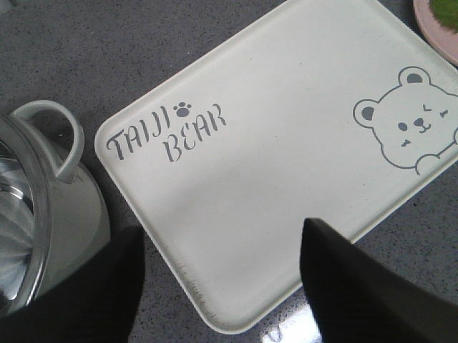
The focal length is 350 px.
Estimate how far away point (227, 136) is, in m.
0.40
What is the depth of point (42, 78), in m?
0.45
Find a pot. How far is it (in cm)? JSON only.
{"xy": [54, 225], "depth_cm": 25.3}
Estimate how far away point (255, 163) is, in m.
0.39
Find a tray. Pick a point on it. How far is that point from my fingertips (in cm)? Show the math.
Where the fingertips would meet: at (222, 245), depth ≈ 12.0 cm
Tray: at (318, 114), depth ≈ 40.2 cm
Ahead = object depth - fingertip depth = 40.2 - 12.0 = 28.2 cm
Right of the fingertips ≈ 11.0 cm
Down from the fingertips ≈ -7.8 cm
Distance = √(ahead² + right² + down²) = √(28.2² + 11.0² + (-7.8)²) = 31.3 cm
